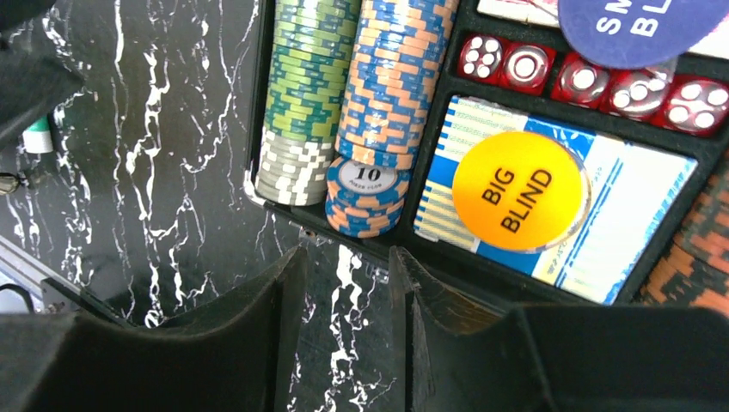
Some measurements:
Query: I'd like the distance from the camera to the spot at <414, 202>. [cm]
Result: about 18.2 cm
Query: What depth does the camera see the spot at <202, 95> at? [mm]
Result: about 262 mm
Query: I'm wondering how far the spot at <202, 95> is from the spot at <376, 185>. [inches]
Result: about 6.5 in
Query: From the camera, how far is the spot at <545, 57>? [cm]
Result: about 14.0 cm
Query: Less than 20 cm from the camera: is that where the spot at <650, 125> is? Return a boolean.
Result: true
